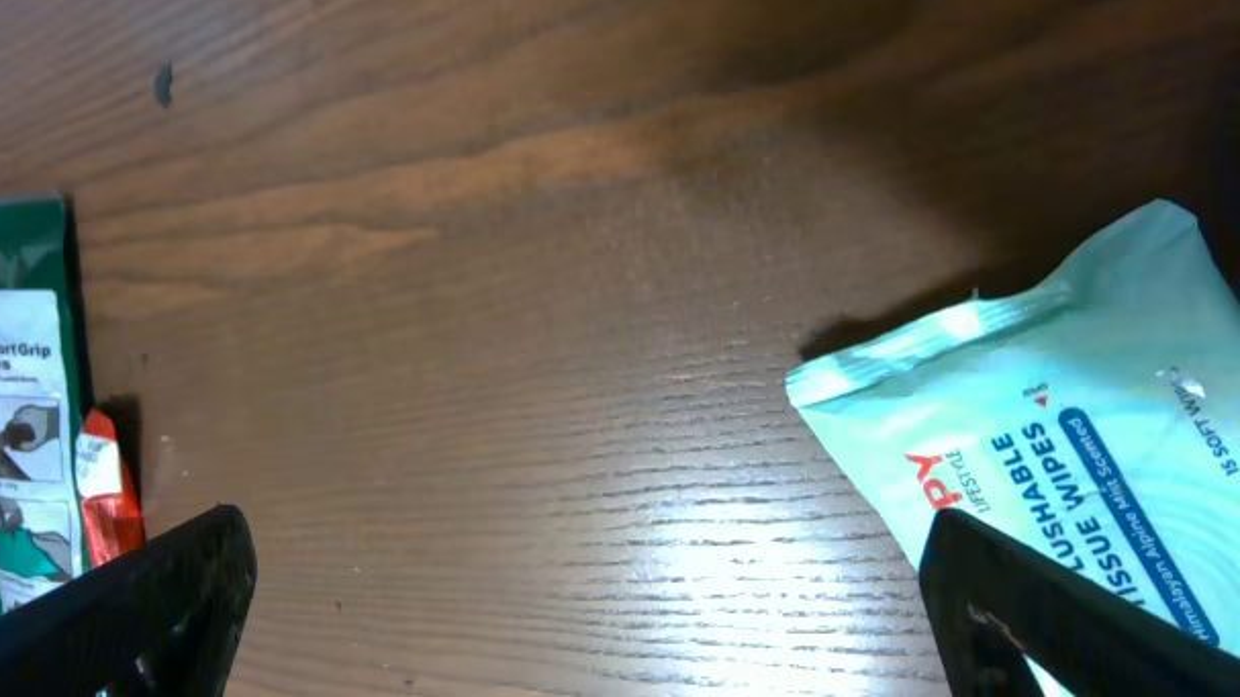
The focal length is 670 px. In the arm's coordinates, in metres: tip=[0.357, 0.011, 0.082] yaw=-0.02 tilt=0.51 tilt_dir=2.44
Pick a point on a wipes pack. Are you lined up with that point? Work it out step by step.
Wipes pack: pixel (1032, 411)
Going straight down, the gripper lands at: (721, 419)
Gap right in the image ~ 0.067 m
Gap up in the image ~ 0.013 m
Image right, in the arm's axes = (cos(yaw), sin(yaw)) = (cos(-0.02), sin(-0.02)) = (1.000, -0.020)
Image up, in the arm's axes = (-sin(yaw), cos(yaw)) = (0.020, 1.000)
Move = gap right * image right + gap up * image up = 0.067 * (1.000, -0.020) + 0.013 * (0.020, 1.000) = (0.067, 0.012) m
Target = tip + move = (0.357, 0.011) + (0.067, 0.012) = (0.424, 0.023) m
Length of the move = sqrt(0.067**2 + 0.012**2) = 0.068 m
Lined up (within 0.02 m)? 0.068 >= 0.02, so no
